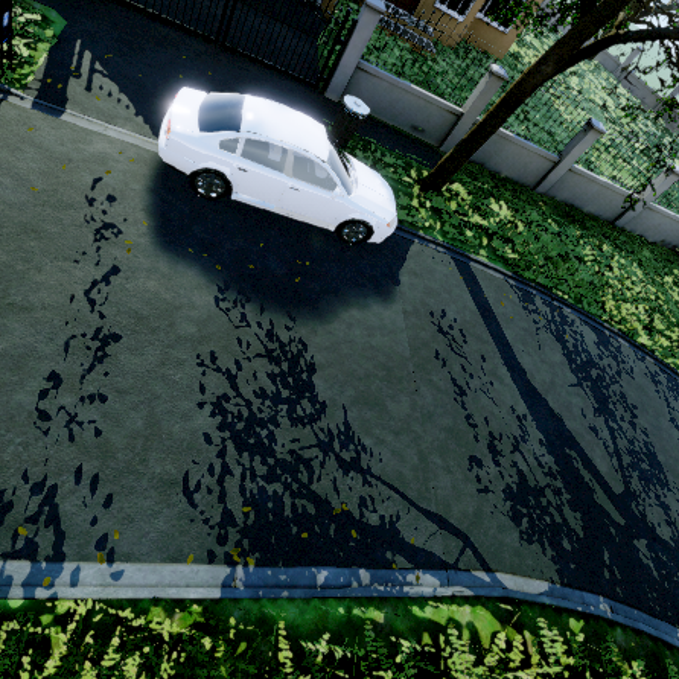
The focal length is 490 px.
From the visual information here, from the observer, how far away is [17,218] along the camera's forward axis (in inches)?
260

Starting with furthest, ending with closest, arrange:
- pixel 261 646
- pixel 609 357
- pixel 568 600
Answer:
1. pixel 609 357
2. pixel 568 600
3. pixel 261 646

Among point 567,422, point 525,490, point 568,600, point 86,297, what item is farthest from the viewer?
point 567,422

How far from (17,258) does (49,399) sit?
205 cm

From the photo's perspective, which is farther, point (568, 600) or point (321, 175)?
point (321, 175)

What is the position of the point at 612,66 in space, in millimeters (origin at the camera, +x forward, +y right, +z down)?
(32665, 19426, -19436)

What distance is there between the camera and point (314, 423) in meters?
6.89

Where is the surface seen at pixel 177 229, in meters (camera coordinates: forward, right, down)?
(7.74, -2.57, -1.78)

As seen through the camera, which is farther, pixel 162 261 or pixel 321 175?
pixel 321 175

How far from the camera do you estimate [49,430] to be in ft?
17.8

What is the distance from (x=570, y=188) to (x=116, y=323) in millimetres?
14358

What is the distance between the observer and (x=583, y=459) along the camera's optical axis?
9.00 metres

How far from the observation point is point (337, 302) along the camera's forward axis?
8.42 meters

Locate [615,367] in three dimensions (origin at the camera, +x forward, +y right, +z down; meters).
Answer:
(11.33, 6.53, 0.64)

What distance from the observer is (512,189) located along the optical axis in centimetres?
1461

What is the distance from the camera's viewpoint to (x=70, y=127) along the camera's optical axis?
26.2ft

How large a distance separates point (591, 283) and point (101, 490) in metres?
12.7

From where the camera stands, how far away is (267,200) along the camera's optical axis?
8.50 metres

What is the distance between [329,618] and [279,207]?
20.7 feet

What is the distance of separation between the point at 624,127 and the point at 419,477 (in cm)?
2652

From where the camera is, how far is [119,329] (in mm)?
6384

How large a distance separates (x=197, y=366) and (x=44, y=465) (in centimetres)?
201

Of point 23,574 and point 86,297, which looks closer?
point 23,574
